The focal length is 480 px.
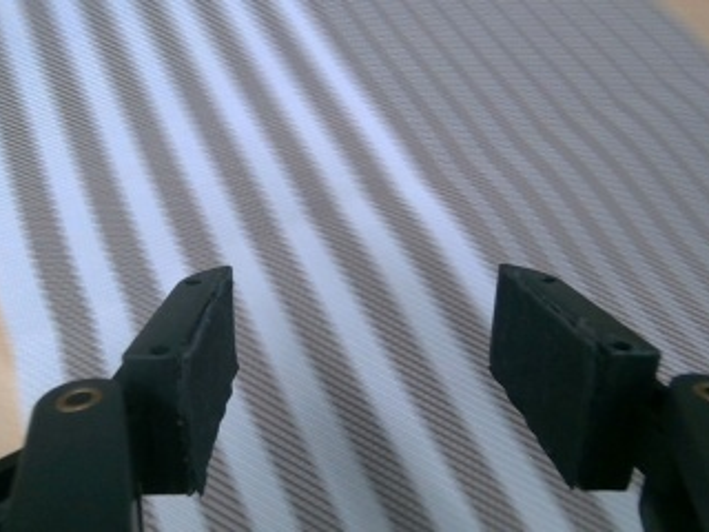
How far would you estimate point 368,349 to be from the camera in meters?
0.157

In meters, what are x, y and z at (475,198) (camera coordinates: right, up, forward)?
(0.045, 0.025, 0.184)

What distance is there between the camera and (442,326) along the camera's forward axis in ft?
0.532

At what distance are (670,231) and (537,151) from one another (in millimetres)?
56

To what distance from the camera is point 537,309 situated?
0.287ft

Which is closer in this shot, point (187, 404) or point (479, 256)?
point (187, 404)

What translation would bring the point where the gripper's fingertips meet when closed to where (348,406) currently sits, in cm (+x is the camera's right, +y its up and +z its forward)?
(-0.3, -3.7, 3.6)

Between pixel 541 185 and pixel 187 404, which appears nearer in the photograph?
pixel 187 404

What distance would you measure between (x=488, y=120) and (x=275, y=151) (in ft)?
0.288

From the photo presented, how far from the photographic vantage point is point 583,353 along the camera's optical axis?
0.244 feet

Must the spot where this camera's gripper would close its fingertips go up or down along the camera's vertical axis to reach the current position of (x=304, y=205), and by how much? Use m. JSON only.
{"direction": "up", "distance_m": 0.029}

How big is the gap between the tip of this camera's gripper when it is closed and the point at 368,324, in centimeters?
4.9

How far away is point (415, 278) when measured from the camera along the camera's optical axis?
16.8 centimetres

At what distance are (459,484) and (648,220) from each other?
12.1cm

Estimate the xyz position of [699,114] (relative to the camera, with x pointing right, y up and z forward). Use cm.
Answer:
(14.4, 6.4, 21.1)

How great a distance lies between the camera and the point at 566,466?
3.09 inches

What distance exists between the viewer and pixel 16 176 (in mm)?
170

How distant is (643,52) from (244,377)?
0.223m

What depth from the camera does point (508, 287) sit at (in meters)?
0.097

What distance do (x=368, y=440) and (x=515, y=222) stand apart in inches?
3.72

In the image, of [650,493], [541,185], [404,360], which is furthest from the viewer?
[541,185]

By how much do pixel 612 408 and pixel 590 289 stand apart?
111mm

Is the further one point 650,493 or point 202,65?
point 202,65

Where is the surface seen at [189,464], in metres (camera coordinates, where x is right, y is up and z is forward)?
(-0.024, -0.029, 0.069)

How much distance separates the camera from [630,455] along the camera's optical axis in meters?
0.074

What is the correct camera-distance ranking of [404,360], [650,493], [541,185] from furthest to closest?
[541,185]
[404,360]
[650,493]

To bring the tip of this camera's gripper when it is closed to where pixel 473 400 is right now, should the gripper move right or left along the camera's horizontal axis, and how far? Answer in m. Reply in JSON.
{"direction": "right", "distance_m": 0.036}
